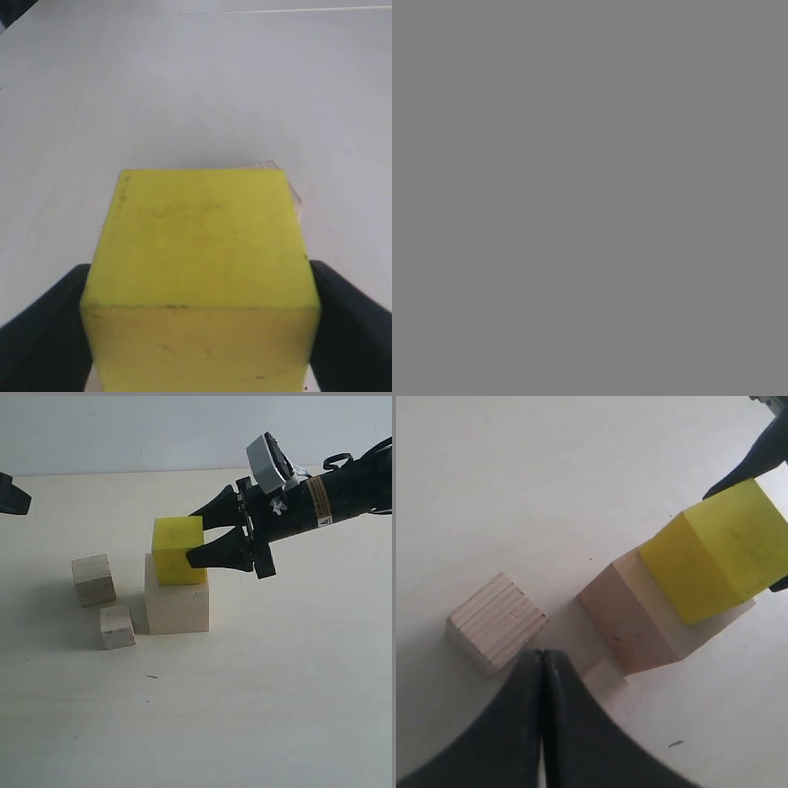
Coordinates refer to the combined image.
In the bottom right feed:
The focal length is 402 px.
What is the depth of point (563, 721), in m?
0.08
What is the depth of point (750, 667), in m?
0.36
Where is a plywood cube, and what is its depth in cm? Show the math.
Location: (497, 621)
Opposite edges: (465, 652), (523, 593)
Size in the image = sqrt((523 - 465)**2 + (652 - 593)**2) = 83 px
True size ~ 5.7 cm
Distance = focal length * true size / size in the image = 402 * 5.7 / 83 = 27.6 cm
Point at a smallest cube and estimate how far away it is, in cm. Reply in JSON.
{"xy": [605, 677], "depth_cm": 28.6}
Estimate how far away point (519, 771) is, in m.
0.06
